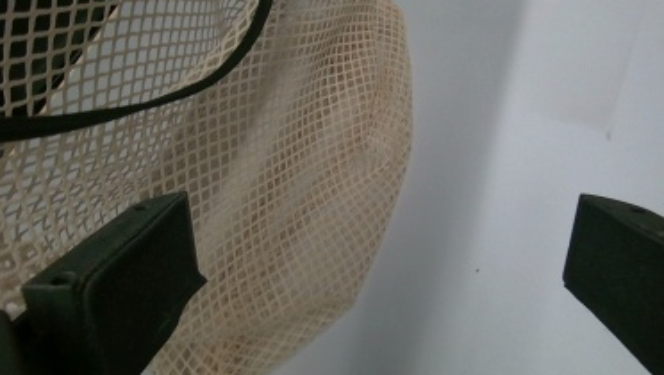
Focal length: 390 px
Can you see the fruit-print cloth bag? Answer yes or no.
no

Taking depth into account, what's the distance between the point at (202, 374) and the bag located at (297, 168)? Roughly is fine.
Estimated: 13 centimetres.

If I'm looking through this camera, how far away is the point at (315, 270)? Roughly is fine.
Somewhere near 22 centimetres.

